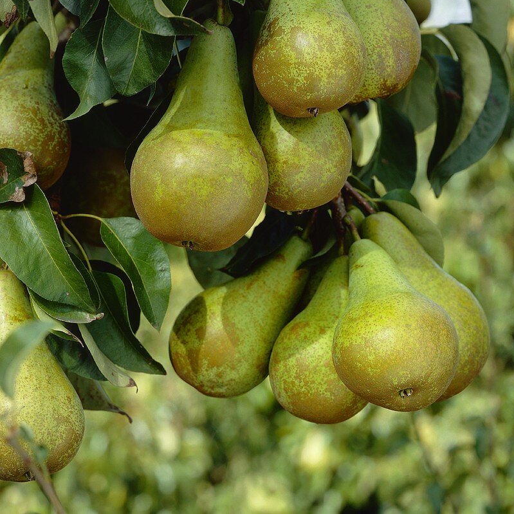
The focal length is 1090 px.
<question>depth from camera for the pear near x=202, y=154
Use m.</question>
<answer>It's roughly 0.529 m from the lens.</answer>
<question>What depth does the camera see pixel x=44, y=167 at? Use m.</question>
<answer>Roughly 0.591 m from the viewpoint.</answer>
<question>Estimate the real-world distance between pixel x=44, y=167 and the pear near x=202, y=154. Use m.</question>
<answer>roughly 0.110 m</answer>
<question>Determine whether pixel x=253, y=296 is positioned at a distance of less than 0.4 m from the camera. (Y/N)</question>
<answer>N</answer>
<question>distance camera pixel x=143, y=271
Use m.</question>
<answer>Depth: 0.586 m.</answer>
<question>Please tell me the depth of pixel x=267, y=244 as seen from the camera. Use m.</question>
<answer>I'd estimate 0.661 m.</answer>
